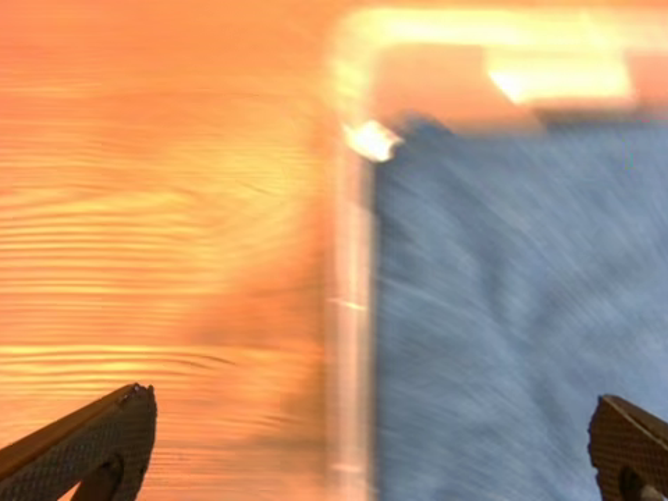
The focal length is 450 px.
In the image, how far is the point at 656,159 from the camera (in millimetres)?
224

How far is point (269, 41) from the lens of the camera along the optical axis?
0.383m

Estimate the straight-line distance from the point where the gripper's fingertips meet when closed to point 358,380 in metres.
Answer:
0.166

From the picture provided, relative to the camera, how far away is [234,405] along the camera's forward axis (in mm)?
357

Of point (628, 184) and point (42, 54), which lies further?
point (42, 54)

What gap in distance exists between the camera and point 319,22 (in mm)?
383

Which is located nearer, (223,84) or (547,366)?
(547,366)

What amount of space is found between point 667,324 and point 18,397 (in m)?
0.446

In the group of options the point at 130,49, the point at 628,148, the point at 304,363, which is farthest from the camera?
the point at 130,49

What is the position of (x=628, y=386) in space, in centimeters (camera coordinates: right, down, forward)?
(15.6, 7.2, 22.6)

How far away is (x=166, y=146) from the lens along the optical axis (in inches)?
14.87

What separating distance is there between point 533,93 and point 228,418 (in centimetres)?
32.0

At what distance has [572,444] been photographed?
0.235 metres

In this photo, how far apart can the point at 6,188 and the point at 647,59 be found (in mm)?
468

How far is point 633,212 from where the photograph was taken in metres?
0.226

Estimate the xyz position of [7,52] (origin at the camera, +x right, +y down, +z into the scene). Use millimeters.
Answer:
(-266, -162, 390)

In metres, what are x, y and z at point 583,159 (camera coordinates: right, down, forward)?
(0.133, -0.048, 0.229)

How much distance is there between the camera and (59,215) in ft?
1.233

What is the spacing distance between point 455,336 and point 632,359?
0.093 m

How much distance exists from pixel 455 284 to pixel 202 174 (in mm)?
228

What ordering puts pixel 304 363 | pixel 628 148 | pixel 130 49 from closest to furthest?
pixel 628 148 → pixel 304 363 → pixel 130 49

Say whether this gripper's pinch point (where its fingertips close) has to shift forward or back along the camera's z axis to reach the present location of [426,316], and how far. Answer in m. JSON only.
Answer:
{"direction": "forward", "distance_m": 0.160}

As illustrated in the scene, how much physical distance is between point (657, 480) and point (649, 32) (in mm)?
271

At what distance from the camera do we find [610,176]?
227 millimetres

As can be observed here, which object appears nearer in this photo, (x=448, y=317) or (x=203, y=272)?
(x=448, y=317)

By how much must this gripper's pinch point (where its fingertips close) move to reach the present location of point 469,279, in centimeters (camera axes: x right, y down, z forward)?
(7.0, -1.8, 15.5)

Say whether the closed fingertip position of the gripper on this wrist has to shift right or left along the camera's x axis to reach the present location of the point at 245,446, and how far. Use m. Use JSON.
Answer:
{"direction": "left", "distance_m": 0.074}
